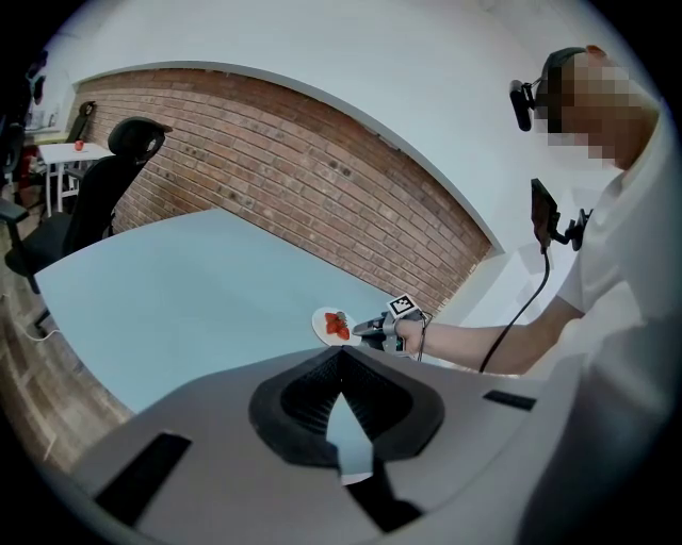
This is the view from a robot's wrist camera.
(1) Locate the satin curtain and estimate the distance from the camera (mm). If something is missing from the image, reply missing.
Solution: missing
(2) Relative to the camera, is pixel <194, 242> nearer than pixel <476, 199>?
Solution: yep
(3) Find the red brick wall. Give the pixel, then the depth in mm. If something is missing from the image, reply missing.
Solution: <319, 180>, 700 mm
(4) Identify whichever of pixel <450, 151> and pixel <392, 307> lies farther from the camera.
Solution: pixel <450, 151>
